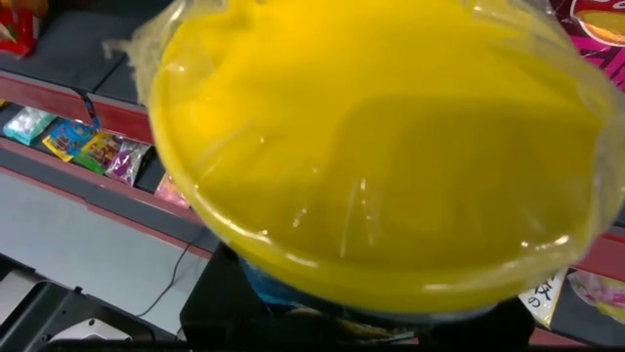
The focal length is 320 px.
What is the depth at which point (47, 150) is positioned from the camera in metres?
0.935

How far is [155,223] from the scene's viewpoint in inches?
48.61

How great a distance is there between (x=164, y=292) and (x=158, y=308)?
58mm

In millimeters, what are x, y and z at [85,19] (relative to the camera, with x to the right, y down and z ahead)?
(-343, -242, 487)

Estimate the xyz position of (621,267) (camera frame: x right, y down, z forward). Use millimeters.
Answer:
(232, 67, 237)

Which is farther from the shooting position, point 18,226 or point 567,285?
point 18,226

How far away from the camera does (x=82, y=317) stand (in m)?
0.429

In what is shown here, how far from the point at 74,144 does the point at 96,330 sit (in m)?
0.704

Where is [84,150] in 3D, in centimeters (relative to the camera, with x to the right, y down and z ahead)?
(-63.4, -7.6, 89.7)

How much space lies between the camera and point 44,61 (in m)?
0.445

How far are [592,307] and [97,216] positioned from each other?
1656mm

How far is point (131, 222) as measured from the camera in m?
1.274

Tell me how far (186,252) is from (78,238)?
51.7cm

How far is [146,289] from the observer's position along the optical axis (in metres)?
1.247

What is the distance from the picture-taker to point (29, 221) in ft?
4.710

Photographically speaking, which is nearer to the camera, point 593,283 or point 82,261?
point 593,283

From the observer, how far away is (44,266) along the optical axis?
1.345 meters

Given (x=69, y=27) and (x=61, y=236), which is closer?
(x=69, y=27)

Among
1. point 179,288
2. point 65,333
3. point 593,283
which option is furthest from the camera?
point 179,288

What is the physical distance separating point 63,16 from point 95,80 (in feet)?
0.651

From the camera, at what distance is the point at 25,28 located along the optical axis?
457 millimetres

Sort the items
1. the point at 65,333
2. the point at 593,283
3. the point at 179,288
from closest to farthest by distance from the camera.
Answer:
1. the point at 65,333
2. the point at 593,283
3. the point at 179,288

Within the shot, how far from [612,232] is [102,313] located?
1.807 feet
